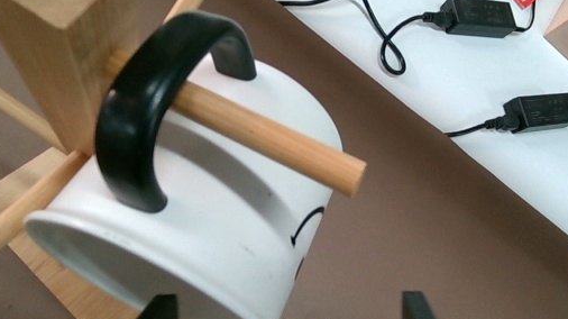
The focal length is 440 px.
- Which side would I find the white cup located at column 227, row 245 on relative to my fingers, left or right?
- left
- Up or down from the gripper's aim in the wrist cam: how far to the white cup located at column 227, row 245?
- up by 1.4 inches
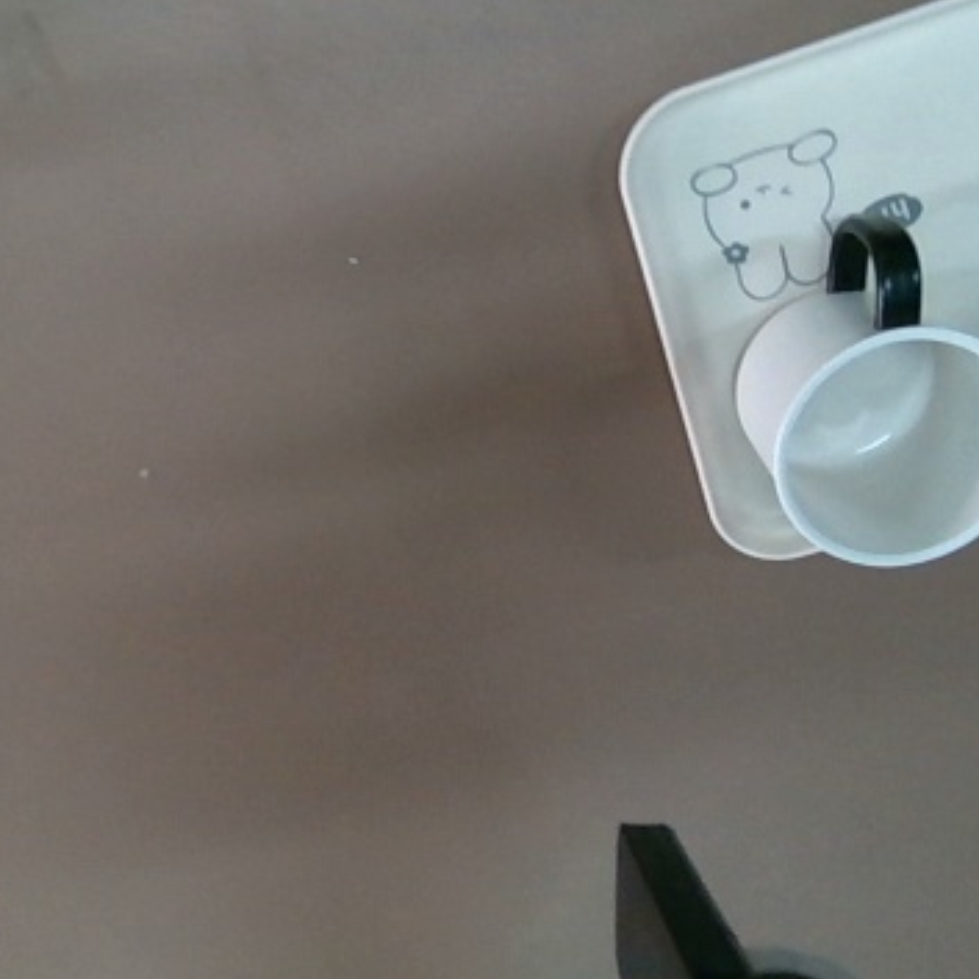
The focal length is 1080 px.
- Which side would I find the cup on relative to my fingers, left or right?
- right
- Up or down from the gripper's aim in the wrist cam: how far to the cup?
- up by 1.7 inches
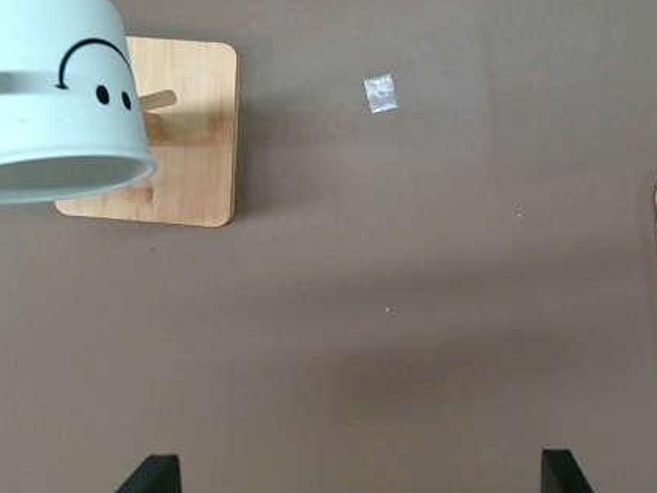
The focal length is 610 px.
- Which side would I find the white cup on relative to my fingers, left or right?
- left
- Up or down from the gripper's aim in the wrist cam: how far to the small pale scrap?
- up by 6.2 inches
